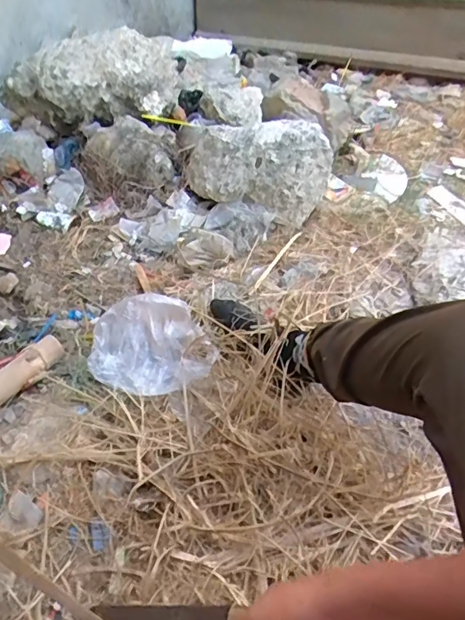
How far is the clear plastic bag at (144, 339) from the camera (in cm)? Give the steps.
Edge pixels: (89, 354), (218, 354)
Physical span ≈ 22.9 cm
Span in pixels = 218 - 89 = 129 px
Focal length ≈ 480 px
Depth = focal length × physical span / span in pixels = 480 × 22.9 / 129 = 85.2 cm
